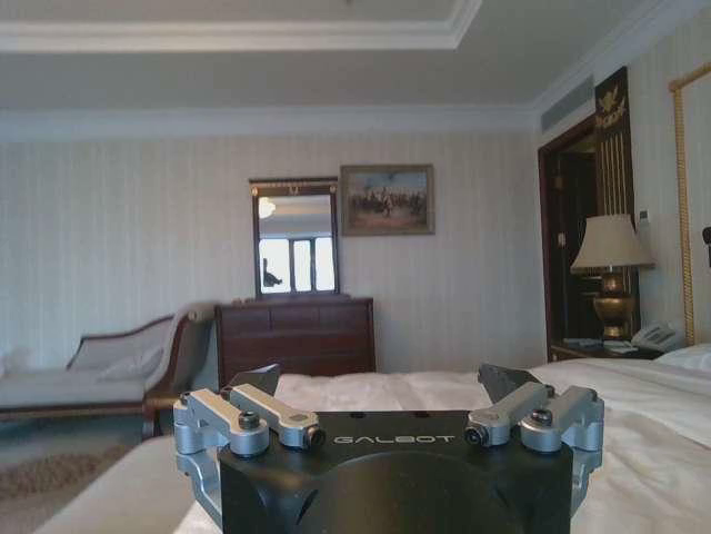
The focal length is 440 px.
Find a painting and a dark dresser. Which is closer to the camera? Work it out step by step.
Painting: at (386, 199), depth ≈ 372.7 cm
Dark dresser: at (322, 334), depth ≈ 320.3 cm
Compare the depths: 320.3 < 372.7
Answer: dark dresser
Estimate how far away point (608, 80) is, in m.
2.820
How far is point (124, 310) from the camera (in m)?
3.552
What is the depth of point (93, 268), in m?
3.538
